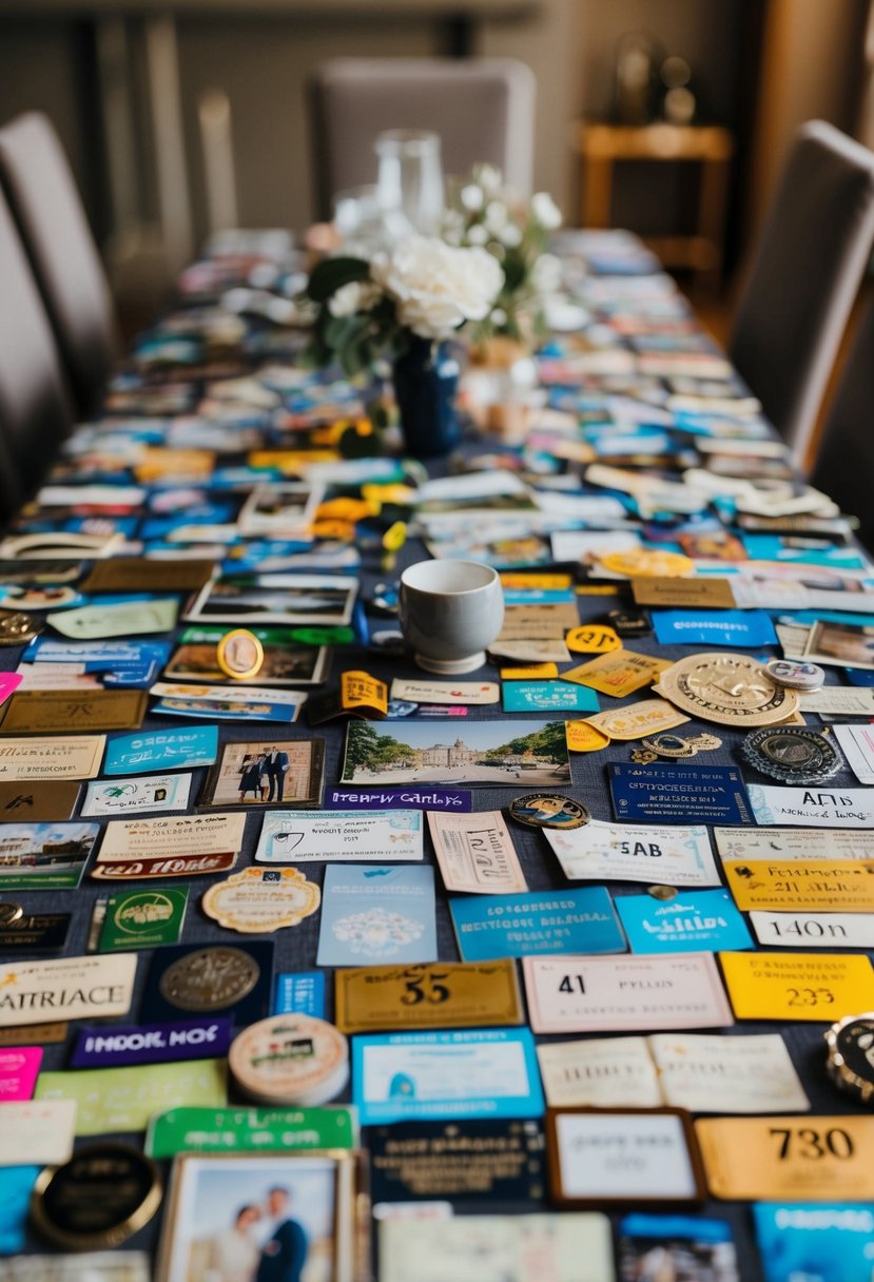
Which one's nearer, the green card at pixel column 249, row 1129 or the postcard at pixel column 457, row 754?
the green card
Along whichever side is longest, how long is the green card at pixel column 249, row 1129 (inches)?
4.2in
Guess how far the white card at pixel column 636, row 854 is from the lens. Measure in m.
1.128m
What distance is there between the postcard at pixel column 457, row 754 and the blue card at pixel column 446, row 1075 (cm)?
29.8cm
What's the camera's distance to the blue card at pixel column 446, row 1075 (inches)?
38.6in
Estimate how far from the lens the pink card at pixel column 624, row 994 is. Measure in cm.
102.4cm
